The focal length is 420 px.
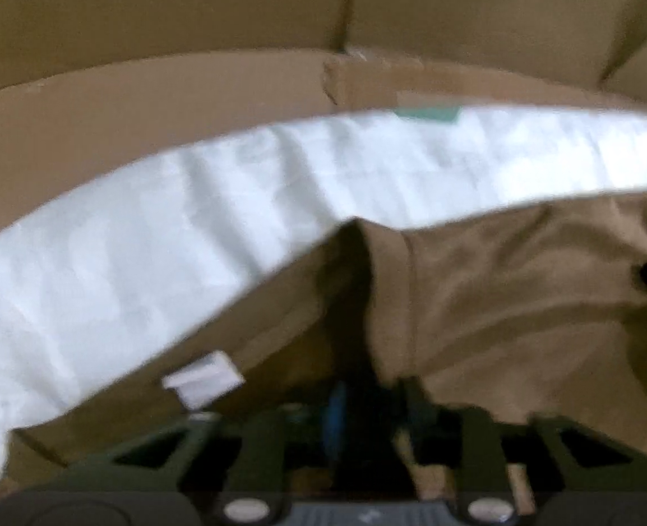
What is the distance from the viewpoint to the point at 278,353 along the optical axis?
0.177 meters

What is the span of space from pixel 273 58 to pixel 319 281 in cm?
15.8

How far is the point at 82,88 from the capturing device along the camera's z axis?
0.789ft

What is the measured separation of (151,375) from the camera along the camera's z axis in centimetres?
16.6

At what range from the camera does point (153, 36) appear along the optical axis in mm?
228

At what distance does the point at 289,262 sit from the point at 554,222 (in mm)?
147

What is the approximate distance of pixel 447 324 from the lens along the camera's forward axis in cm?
18.3

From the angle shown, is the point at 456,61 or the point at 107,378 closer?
the point at 107,378

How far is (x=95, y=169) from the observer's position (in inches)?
8.73

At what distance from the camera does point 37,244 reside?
0.185 m

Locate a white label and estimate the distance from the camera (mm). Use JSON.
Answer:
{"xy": [203, 378], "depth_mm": 164}

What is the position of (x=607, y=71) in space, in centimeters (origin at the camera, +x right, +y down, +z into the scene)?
(21.7, -15.5, 24.5)

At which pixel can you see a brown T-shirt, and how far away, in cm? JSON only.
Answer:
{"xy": [542, 299], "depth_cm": 19.3}

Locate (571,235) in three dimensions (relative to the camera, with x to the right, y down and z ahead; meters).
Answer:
(0.142, -0.017, 0.209)

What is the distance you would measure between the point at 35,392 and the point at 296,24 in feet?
0.830

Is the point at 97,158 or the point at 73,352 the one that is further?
the point at 97,158

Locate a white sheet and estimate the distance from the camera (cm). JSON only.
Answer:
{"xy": [206, 221], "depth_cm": 19.3}

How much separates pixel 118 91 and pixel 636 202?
35.9 cm

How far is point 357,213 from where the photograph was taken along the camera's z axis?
0.203 meters

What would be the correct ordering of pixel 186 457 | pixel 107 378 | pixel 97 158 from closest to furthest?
pixel 186 457, pixel 107 378, pixel 97 158
